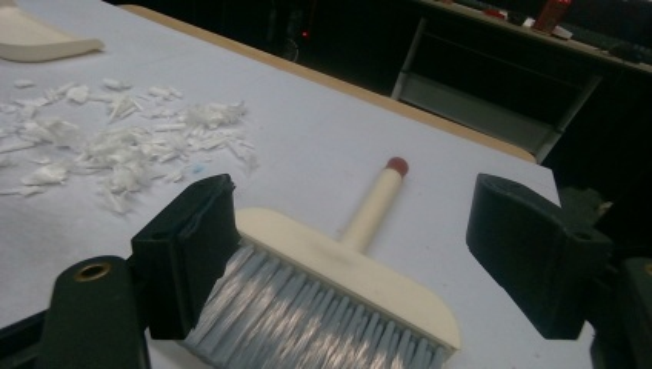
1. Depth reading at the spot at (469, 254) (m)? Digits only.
0.279
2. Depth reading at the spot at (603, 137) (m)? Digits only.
1.500
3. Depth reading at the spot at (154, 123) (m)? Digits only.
0.326
